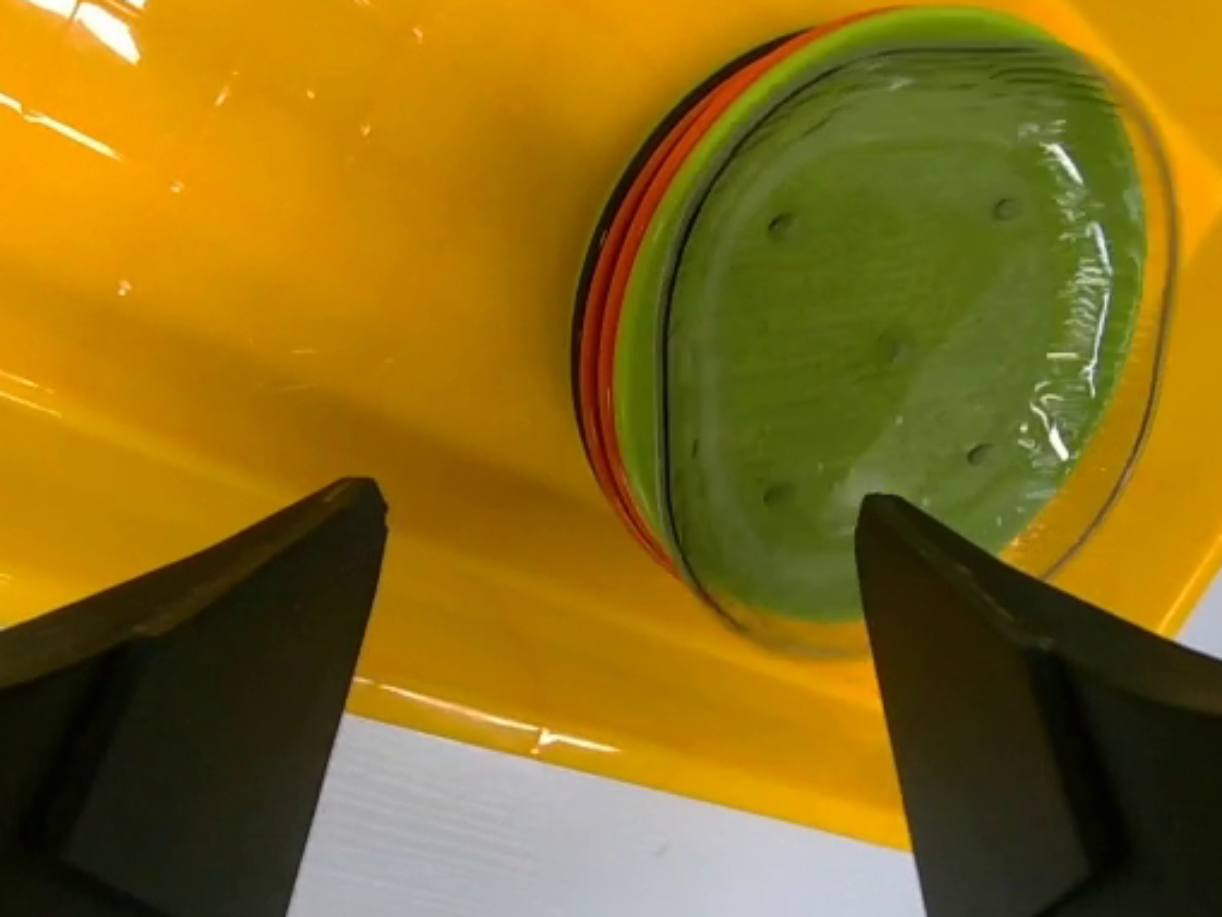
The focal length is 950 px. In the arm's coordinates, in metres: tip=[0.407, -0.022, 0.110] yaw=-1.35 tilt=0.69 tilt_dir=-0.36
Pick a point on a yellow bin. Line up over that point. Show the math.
Yellow bin: at (272, 104)
Going straight down, the gripper lands at: (470, 354)
Offset right in the image ≈ -0.039 m
Offset up in the image ≈ 0.059 m
Image right, in the arm's axes = (cos(yaw), sin(yaw)) = (cos(-1.35), sin(-1.35)) = (0.219, -0.976)
Image up, in the arm's axes = (-sin(yaw), cos(yaw)) = (0.976, 0.219)
Move = offset right * image right + offset up * image up = -0.039 * (0.219, -0.976) + 0.059 * (0.976, 0.219) = (0.049, 0.051) m
Goal = tip + move = (0.407, -0.022) + (0.049, 0.051) = (0.456, 0.029) m
Distance to move = sqrt(0.049^2 + 0.051^2) = 0.071 m
Lined up to begin with (within 0.02 m)? 0.071 >= 0.02, so no
